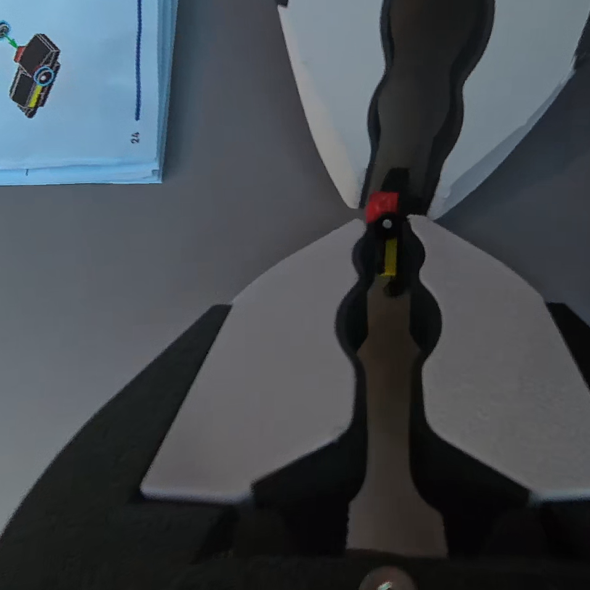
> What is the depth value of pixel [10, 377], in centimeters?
Pixel [10, 377] sits about 18 cm away.
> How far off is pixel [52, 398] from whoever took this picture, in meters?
Somewhere near 0.18 m.
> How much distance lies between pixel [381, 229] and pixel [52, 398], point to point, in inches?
About 5 in.
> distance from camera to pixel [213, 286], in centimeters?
Roughly 17 cm from the viewpoint.
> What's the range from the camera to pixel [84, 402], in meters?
Maybe 0.18 m.
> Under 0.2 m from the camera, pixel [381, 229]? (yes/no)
yes
